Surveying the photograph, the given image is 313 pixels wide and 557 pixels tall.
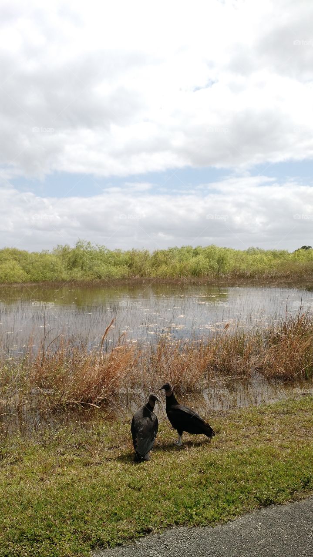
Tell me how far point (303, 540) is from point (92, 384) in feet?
19.9

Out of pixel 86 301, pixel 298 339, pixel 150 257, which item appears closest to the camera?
pixel 298 339

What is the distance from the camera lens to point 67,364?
32.1 feet

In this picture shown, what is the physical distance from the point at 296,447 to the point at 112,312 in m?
16.4

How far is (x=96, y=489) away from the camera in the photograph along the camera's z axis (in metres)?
4.71

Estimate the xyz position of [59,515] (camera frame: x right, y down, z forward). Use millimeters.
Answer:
(-1086, 2668, 4195)

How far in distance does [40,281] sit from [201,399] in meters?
41.6

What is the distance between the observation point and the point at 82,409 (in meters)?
8.67

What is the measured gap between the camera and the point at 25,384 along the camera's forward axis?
8.71 metres

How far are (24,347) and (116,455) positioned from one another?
833 centimetres

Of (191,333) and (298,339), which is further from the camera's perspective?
(191,333)

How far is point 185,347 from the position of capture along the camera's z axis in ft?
38.2

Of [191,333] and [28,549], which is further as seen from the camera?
[191,333]

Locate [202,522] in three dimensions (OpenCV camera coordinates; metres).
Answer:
(0.50, 2.67, 4.09)

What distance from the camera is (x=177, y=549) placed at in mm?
3729

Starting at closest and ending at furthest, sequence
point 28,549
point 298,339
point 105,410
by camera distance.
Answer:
point 28,549, point 105,410, point 298,339

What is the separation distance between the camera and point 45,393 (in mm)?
8648

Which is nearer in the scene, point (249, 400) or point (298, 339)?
point (249, 400)

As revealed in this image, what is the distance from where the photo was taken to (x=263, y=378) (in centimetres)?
1095

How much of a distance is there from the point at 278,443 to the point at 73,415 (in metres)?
4.50

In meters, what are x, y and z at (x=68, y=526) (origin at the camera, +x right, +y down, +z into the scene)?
(-0.95, 2.67, 4.02)

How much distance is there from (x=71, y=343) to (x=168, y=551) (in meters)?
9.66

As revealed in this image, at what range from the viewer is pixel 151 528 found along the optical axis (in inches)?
158
